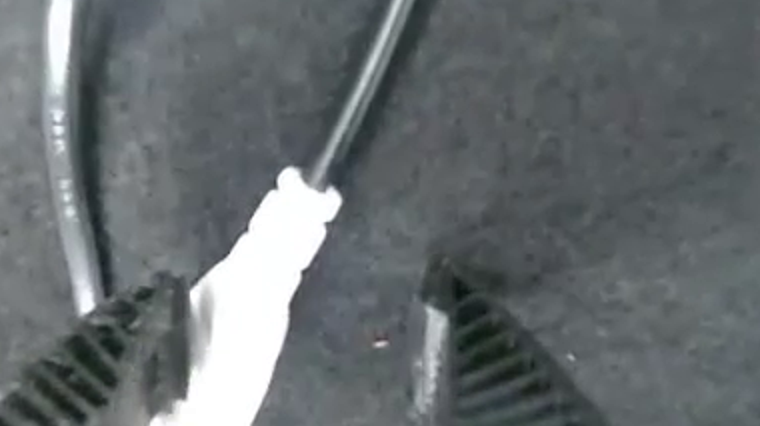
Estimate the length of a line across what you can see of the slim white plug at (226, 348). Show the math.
Real span ~ 1.3 cm
Opposite edges: (188, 335), (275, 366)
Span in the image = sqrt((275 - 188)**2 + (366 - 335)**2) = 92 px
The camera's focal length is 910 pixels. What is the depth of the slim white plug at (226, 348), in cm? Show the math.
Depth = focal length * real span / span in the image = 910 * 1.3 / 92 = 12.9 cm
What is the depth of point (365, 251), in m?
0.126
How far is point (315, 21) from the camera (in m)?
0.113
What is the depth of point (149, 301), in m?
0.121
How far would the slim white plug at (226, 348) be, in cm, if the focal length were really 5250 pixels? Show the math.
Depth = focal length * real span / span in the image = 5250 * 1.3 / 92 = 74.2 cm
